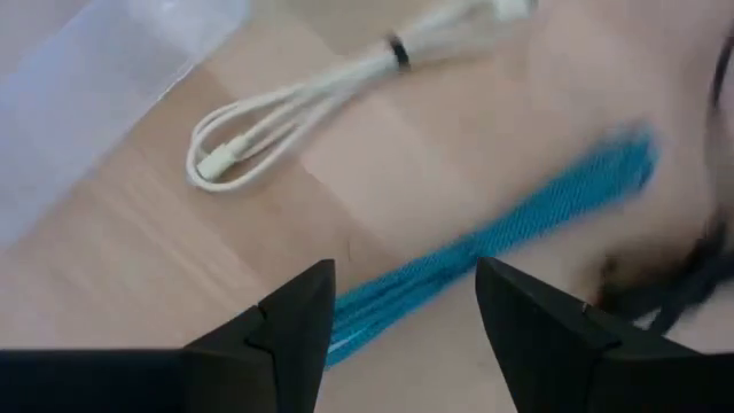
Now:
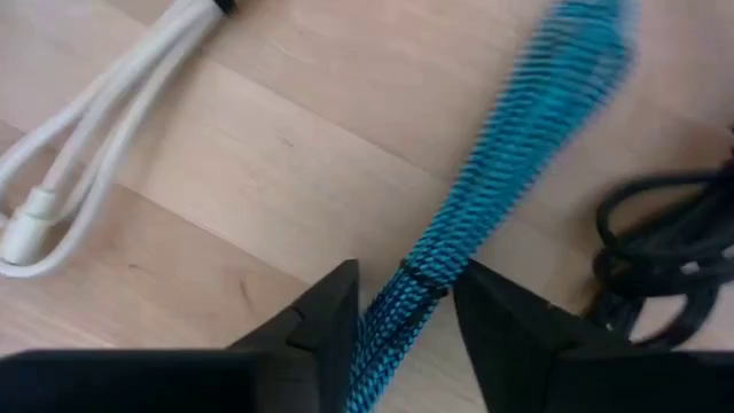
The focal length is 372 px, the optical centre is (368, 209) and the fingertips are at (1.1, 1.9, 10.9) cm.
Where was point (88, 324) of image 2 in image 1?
[230, 237]
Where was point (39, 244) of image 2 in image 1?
[222, 172]
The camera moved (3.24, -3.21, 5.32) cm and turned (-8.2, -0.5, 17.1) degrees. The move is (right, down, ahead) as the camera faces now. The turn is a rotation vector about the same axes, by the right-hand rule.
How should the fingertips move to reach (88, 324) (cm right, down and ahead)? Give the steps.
Same point in image 1: (230, 237)
Lens distortion: small
With the camera's turn undone = (230, 237) rotated by (8.2, 0.5, -17.1) degrees = (241, 223)
Shift in x = 241 - 88 = 153 px
Pixels from centre = 241 - 368 = -127 px
Depth = (focal length * move right - pixels from centre * move ahead) / shift = (372 * 3.24 - (-127) * 5.32) / 153 = (1205.28 - (-675.64)) / 153 = 1880.92 / 153 = 12.3 cm
Right of the camera ≈ -9.4 cm
Down from the camera ≈ 3.9 cm
Offset = (right, down, depth) - fingertips = (-9.4, 3.9, 12.3) - (1.1, 1.9, 10.9) = (-10.5, 2.0, 1.4) cm
Between the fingers? no
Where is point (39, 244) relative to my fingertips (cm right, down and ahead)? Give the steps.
Same point in image 1: (222, 172)
Lens distortion: small
With the camera's turn undone = (222, 172) rotated by (8.2, 0.5, -17.1) degrees = (211, 163)
Shift in x = 211 - 39 = 172 px
Pixels from centre = 211 - 368 = -157 px
Depth = (focal length * move right - pixels from centre * move ahead) / shift = (372 * 3.24 - (-157) * 5.32) / 172 = (1205.28 - (-835.24)) / 172 = 2040.52 / 172 = 11.9 cm
Right of the camera ≈ -10.7 cm
Down from the camera ≈ 1.2 cm
Offset = (right, down, depth) - fingertips = (-10.7, 1.2, 11.9) - (1.1, 1.9, 10.9) = (-11.8, -0.7, 1.0) cm
Between the fingers? no
